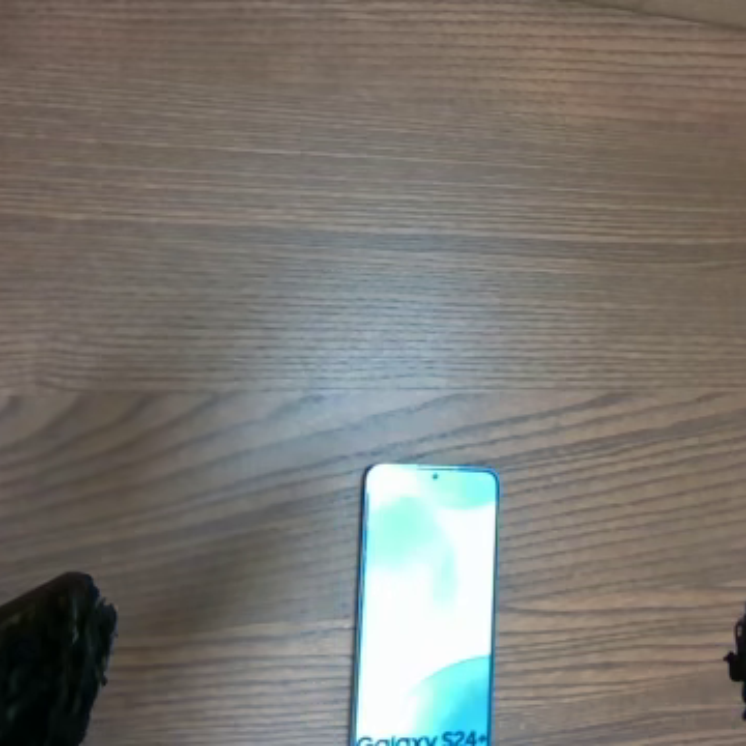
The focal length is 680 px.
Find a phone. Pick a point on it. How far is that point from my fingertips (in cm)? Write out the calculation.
Where the fingertips would meet: pixel (428, 612), depth ≈ 9.5 cm
Phone: pixel (429, 504), depth ≈ 36.6 cm
Ahead = object depth - fingertip depth = 36.6 - 9.5 = 27.1 cm
Right of the fingertips ≈ -0.2 cm
Down from the fingertips ≈ 3.7 cm
Distance = √(ahead² + right² + down²) = √(27.1² + (-0.2)² + 3.7²) = 27.4 cm
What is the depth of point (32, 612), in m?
0.08
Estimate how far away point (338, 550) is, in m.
0.36
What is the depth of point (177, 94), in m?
0.36
